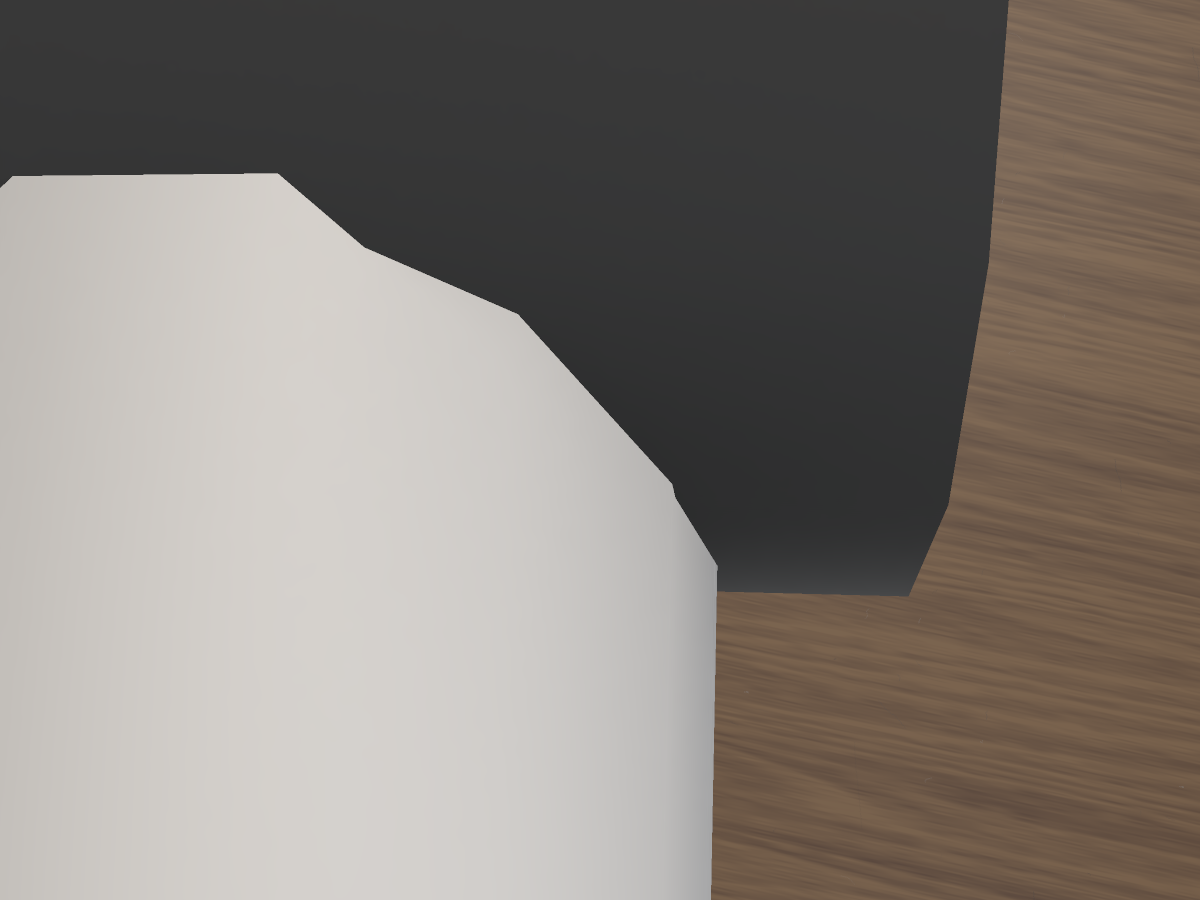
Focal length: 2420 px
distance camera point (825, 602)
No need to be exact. Approx. 4ft.
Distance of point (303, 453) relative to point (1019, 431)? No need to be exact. Approx. 4ft.
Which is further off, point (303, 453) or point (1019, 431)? Point (1019, 431).
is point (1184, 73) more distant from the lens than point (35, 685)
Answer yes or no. Yes.
